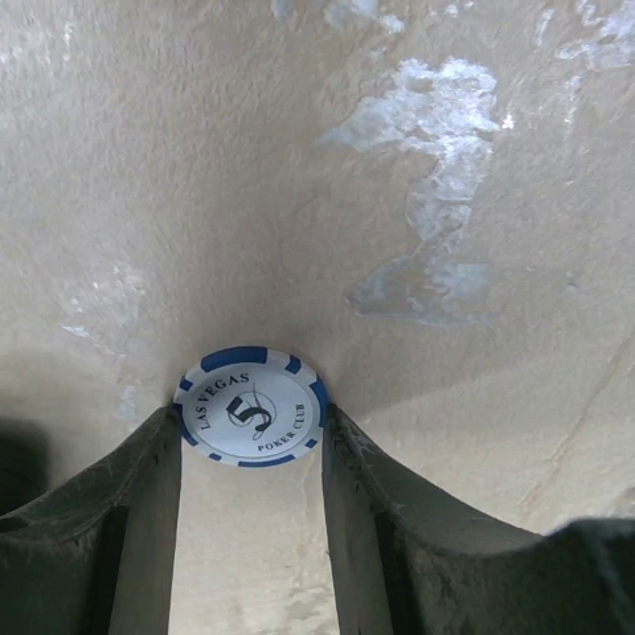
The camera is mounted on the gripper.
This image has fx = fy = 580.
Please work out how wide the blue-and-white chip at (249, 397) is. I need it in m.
Around 0.038 m across.

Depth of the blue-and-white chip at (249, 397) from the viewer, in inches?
It's roughly 5.6 in from the lens.

